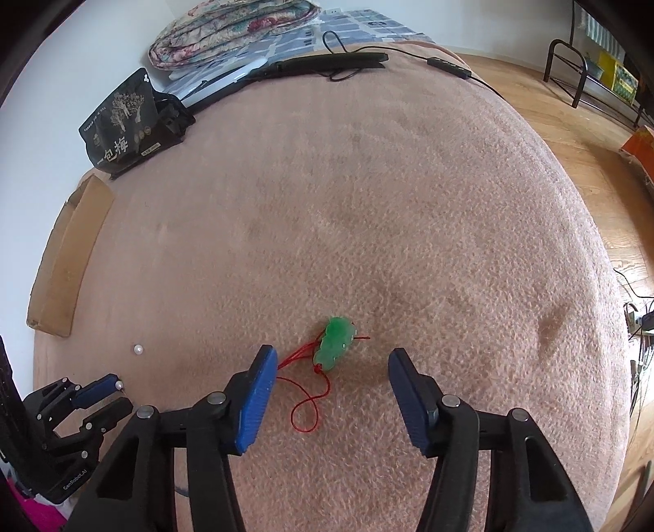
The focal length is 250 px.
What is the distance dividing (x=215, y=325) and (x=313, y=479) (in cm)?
11.7

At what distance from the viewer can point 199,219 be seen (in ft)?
0.66

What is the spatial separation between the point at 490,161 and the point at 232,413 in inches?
9.26

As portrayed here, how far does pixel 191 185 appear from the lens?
0.23 metres

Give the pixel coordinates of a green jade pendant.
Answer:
(333,343)

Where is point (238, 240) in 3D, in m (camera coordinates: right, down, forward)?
(-0.068, -0.033, 0.179)

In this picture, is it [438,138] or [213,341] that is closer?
[213,341]

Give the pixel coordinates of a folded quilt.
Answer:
(229, 28)

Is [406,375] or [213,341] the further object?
[213,341]

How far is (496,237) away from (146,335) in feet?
0.91

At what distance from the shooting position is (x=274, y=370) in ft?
0.37

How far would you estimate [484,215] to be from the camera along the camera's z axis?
5.67 inches

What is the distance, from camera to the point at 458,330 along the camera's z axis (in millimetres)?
124

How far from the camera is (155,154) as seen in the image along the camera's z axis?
1.000 ft

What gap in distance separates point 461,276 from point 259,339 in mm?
127

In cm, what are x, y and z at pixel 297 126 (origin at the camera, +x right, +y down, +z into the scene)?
(-3.2, -16.3, 22.3)

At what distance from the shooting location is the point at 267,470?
117mm

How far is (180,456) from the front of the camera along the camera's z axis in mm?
127

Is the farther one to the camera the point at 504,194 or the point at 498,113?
the point at 498,113

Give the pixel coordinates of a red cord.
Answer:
(306, 409)
